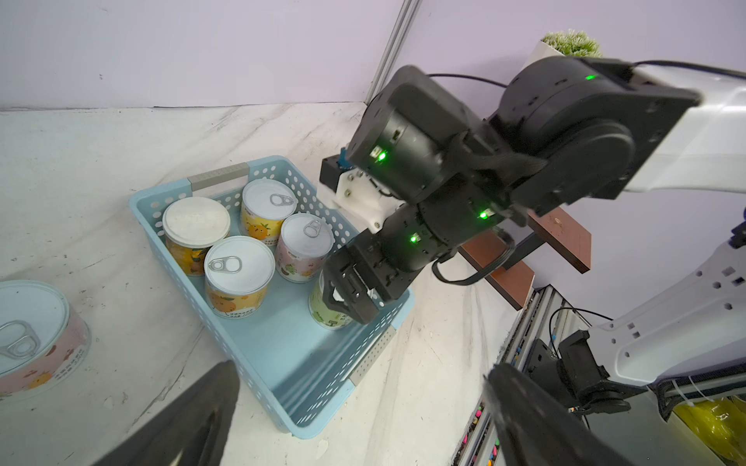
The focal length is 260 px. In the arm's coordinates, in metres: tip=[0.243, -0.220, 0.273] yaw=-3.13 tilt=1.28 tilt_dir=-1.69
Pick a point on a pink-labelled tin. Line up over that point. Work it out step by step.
Pink-labelled tin: pixel (307, 238)
Where the gripper would land: (265, 462)
Gap right in the image ≈ -0.011 m, ignoring height (the point only appears right of the landing spot because of the viewpoint)
Gap up in the image ≈ 0.221 m
Image right, in the arm's axes = (cos(yaw), sin(yaw)) = (cos(-3.13), sin(-3.13)) = (-1.000, -0.012)
Image up, in the arm's axes = (-sin(yaw), cos(yaw)) = (0.012, -1.000)
Move = gap right × image right + gap up × image up = -0.011 × (-1.000, -0.012) + 0.221 × (0.012, -1.000) = (0.014, -0.221) m
Goal = tip + move = (0.243, -0.220) + (0.014, -0.221) = (0.257, -0.441) m
Distance to move = √(0.014² + (-0.221)²) = 0.221 m
Lined up already (within 0.02 m)? 0.221 ≥ 0.02, so no
